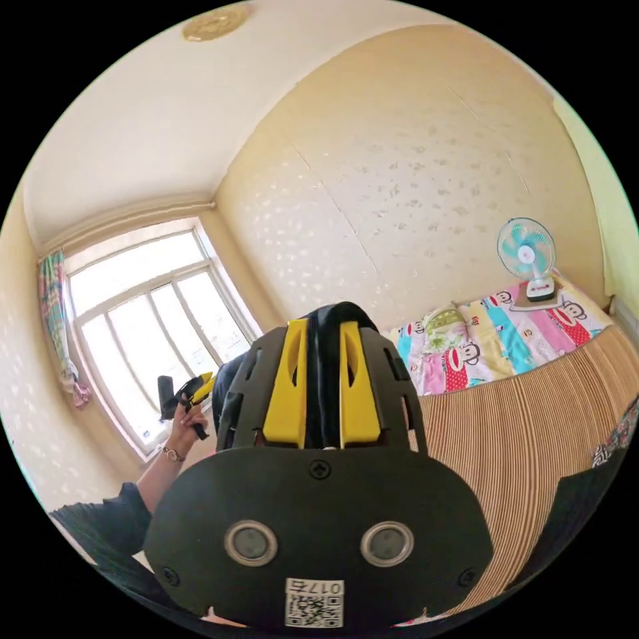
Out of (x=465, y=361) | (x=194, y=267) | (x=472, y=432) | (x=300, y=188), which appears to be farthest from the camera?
(x=194, y=267)

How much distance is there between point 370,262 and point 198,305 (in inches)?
73.47

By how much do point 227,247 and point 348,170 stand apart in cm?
167.9

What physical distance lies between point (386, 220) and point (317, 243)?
63.3cm

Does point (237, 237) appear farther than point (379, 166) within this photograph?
Yes

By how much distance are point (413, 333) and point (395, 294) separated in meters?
0.345

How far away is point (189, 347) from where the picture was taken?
165.6 centimetres

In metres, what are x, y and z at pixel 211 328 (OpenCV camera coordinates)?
(-1.223, 0.049, 1.901)

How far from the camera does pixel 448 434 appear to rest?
1.649 ft

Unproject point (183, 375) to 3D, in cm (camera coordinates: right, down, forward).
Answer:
(-135.9, 51.4, 152.7)

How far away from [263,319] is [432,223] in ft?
6.322

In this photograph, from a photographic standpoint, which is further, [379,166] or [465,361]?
[379,166]

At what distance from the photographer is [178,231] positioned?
1.813 m

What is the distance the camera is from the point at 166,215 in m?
1.534

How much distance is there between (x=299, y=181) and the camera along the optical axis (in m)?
1.350

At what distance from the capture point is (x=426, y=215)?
3.342 ft

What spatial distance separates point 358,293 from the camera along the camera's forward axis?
1.601 meters

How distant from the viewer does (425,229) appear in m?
1.074

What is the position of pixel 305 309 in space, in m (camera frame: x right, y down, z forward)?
(-0.146, -0.155, 2.009)

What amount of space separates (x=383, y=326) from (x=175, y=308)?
2.143 m

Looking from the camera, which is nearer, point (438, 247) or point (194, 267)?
point (438, 247)

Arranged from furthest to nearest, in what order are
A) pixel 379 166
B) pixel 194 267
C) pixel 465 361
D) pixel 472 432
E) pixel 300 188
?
pixel 194 267 > pixel 300 188 > pixel 379 166 > pixel 465 361 > pixel 472 432

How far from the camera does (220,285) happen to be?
209.9cm
